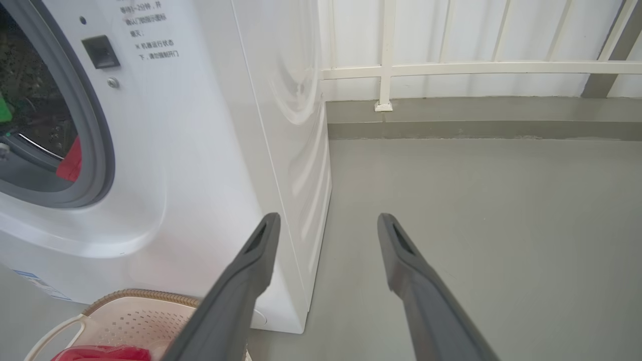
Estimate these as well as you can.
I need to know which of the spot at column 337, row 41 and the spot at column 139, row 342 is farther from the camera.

spot at column 337, row 41

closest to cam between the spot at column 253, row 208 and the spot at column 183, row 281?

spot at column 253, row 208

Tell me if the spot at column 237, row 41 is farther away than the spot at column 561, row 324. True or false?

False.

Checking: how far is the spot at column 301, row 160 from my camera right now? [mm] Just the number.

397

